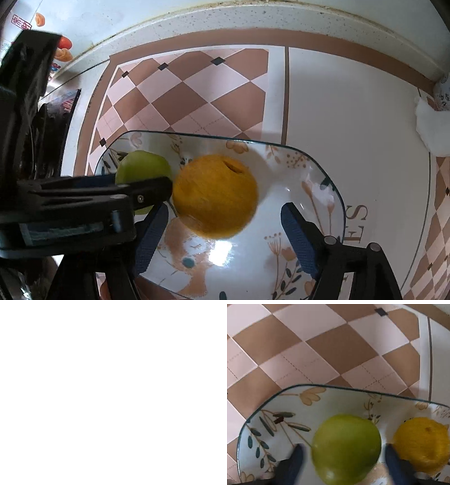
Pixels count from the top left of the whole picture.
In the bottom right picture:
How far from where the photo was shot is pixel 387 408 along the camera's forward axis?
0.14 meters

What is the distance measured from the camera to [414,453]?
0.10m

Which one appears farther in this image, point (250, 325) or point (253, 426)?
point (250, 325)

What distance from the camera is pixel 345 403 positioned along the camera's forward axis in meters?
0.13

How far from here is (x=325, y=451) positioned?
0.305 feet

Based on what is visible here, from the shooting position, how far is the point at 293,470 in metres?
0.08

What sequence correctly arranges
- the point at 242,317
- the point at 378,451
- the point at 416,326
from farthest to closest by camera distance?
1. the point at 416,326
2. the point at 242,317
3. the point at 378,451

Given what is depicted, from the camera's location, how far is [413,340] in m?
0.17

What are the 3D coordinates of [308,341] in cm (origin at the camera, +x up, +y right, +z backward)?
(5.3, -3.0, -14.1)

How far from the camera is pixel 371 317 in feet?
0.51

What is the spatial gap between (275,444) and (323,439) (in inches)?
2.23

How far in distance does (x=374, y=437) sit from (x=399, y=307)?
6.81 inches

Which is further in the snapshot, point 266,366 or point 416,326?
point 416,326

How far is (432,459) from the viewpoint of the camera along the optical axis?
3.78 inches

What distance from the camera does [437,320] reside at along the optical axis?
0.18m

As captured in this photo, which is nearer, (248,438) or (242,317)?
(248,438)

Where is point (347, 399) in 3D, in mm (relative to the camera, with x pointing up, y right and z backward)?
(-4, 8, -125)

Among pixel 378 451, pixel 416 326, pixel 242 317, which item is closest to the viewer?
pixel 378 451

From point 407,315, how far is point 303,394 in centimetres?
17.0

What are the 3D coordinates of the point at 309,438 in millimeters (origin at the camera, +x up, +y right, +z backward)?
(-40, -27, -132)

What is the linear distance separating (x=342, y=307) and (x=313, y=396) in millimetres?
107

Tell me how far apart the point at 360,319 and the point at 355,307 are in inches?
0.70

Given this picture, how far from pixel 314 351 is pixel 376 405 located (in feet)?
0.26
